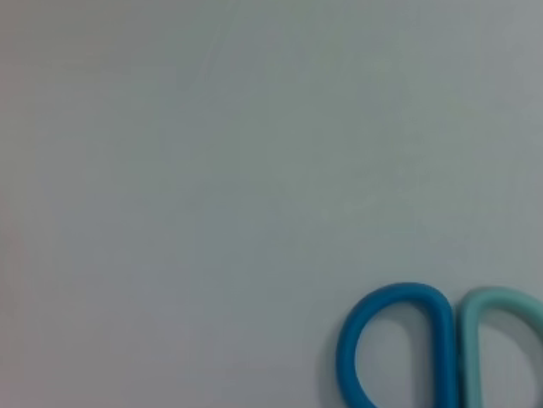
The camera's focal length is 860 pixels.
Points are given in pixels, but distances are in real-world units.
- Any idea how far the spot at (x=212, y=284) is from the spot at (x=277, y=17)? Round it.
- 3 in
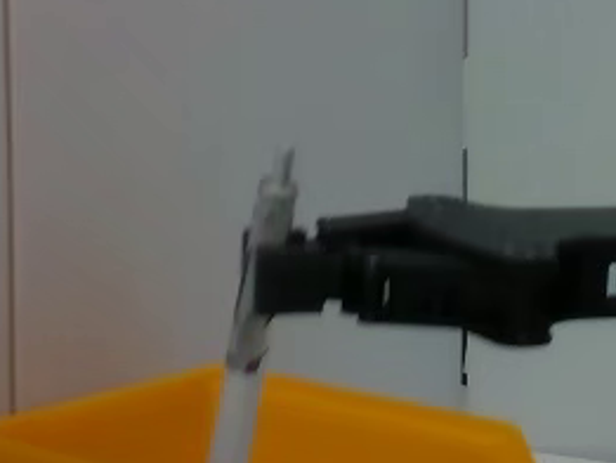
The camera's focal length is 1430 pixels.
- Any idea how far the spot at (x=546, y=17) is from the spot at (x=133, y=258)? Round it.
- 14 in
